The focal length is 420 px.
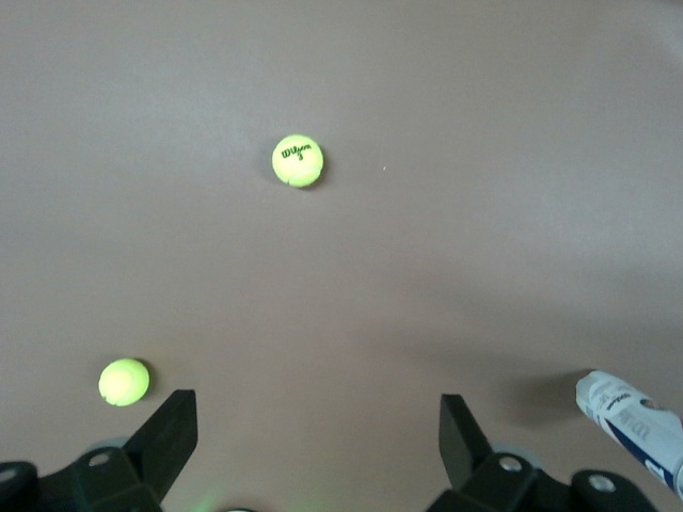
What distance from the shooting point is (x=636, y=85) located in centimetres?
58.1

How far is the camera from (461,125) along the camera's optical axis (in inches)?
23.27

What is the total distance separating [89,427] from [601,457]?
0.832 m

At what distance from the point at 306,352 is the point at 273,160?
293 mm

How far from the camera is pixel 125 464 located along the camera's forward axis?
11.1cm

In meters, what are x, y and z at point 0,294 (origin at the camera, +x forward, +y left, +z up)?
(0.634, 0.532, -0.053)

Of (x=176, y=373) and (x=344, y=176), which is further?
(x=176, y=373)

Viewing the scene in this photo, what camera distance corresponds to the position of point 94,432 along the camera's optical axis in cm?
66.6

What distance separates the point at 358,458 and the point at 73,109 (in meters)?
0.684

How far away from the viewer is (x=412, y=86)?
23.00 inches

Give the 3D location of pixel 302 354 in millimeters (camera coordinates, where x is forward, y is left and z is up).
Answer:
(642, 66, -146)

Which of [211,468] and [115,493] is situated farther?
[211,468]

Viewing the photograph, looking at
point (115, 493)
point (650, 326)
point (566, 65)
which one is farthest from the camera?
point (650, 326)

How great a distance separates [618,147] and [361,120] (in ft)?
1.229

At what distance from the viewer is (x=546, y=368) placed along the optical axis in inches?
25.30

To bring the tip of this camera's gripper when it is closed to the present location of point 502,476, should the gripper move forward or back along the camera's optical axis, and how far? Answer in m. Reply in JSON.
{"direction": "back", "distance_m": 0.062}

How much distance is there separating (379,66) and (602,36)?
313 mm

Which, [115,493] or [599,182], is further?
[599,182]

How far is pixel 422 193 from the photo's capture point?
0.605 metres

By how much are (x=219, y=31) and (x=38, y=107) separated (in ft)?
0.935

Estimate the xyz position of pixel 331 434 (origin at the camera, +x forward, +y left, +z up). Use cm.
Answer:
(66.1, 2.2, -27.9)

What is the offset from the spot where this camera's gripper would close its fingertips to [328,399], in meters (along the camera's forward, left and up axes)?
(0.489, 0.016, -0.157)

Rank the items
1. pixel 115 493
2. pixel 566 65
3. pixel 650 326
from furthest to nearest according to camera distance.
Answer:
pixel 650 326 → pixel 566 65 → pixel 115 493

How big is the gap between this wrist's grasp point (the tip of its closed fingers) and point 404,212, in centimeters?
47.5

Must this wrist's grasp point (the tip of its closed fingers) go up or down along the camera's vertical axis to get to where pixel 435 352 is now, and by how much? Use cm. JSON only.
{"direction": "down", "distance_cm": 8.0}

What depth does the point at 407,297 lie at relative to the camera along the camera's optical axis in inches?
24.71

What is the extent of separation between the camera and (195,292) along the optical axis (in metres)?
0.630
